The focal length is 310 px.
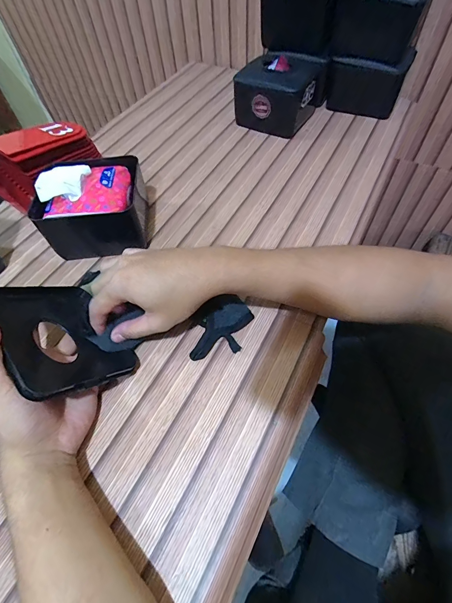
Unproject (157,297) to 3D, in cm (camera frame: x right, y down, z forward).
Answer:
(-6.5, -0.4, 29.6)

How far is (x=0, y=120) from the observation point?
4.100ft

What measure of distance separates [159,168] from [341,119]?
365 mm

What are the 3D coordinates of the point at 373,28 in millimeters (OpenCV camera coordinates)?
(251, -465, 534)

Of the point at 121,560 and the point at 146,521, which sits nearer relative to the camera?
the point at 121,560

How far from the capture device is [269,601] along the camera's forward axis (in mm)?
383

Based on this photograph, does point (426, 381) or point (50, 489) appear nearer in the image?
point (50, 489)

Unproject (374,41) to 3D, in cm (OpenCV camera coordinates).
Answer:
(26.4, -46.1, 55.5)

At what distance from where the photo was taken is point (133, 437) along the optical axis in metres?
0.30

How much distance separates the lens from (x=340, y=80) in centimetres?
58.1

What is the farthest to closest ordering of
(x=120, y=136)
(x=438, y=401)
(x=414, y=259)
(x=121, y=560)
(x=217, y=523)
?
1. (x=120, y=136)
2. (x=438, y=401)
3. (x=414, y=259)
4. (x=217, y=523)
5. (x=121, y=560)

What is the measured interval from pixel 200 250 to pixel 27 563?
0.892 feet

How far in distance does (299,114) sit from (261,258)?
16.19 inches

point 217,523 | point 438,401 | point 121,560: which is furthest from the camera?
point 438,401

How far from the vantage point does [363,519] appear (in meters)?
0.40

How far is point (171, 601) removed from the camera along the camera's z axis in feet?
0.78

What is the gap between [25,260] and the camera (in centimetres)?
44.0

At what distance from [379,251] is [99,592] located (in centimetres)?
37.7

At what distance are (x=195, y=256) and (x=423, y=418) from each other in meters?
0.41

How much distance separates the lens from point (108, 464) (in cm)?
29.2

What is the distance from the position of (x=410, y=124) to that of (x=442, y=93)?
0.07 meters

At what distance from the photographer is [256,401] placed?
12.42 inches

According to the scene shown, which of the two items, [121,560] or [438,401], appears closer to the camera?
[121,560]
